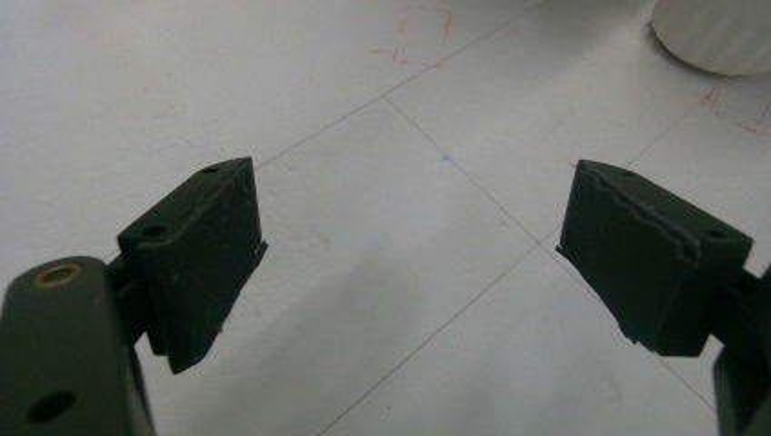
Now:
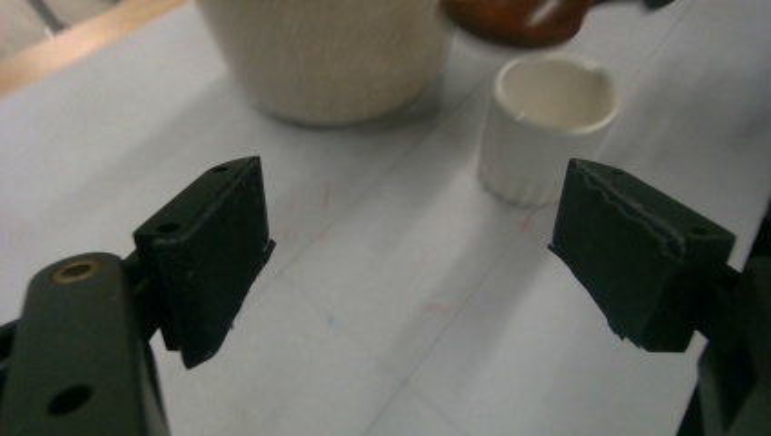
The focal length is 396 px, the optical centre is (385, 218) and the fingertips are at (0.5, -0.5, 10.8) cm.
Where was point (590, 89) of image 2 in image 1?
out of view
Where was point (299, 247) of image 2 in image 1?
[408, 74]
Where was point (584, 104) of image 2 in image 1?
out of view
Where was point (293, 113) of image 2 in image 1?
out of view
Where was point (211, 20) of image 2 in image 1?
out of view
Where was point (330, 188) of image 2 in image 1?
[452, 16]
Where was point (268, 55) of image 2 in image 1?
out of view
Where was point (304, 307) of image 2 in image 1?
[411, 138]
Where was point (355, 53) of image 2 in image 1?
out of view
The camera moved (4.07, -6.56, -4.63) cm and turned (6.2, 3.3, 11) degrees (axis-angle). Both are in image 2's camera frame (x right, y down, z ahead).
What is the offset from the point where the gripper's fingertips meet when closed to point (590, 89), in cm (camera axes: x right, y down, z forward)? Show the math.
Match in image 1: out of view, so can't triangulate
Estimated depth ~ 21.5 cm
Right of the camera = (x - centre x) * depth / focal length = (590 - 385) * 21.5 / 396 = 11.1 cm
Down from the camera = (y - centre y) * depth / focal length = (89 - 218) * 21.5 / 396 = -7.0 cm
From the fingertips = (right, down, depth) - fingertips = (11.1, -7.0, 21.5) - (0.5, -0.5, 10.8) = (10.6, -6.5, 10.7) cm
Would closing now pinch that exact spot? no
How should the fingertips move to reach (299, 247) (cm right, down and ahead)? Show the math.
Match in image 1: (408, 74)
Lens distortion: small
Corrected for the turn = (408, 74) rotated by (-6.2, -3.3, -11) degrees = (362, 121)
Shift in y = 121 - 247 = -126 px
Pixels from centre = 121 - 218 = -97 px
Depth = (focal length * move down - pixels from centre * move ahead) / shift = (396 * (-6.56) - (-97) * (-4.63)) / (-126) = (-2597.76 - 449.11) / (-126) = -3046.87 / (-126) = 24.2 cm
Right of the camera = (x - centre x) * depth / focal length = (299 - 385) * 24.2 / 396 = -5.3 cm
Down from the camera = (y - centre y) * depth / focal length = (247 - 218) * 24.2 / 396 = 1.8 cm
From the fingertips = (right, down, depth) - fingertips = (-5.3, 1.8, 24.2) - (0.5, -0.5, 10.8) = (-5.8, 2.3, 13.4) cm
Would closing now pinch that exact spot? no
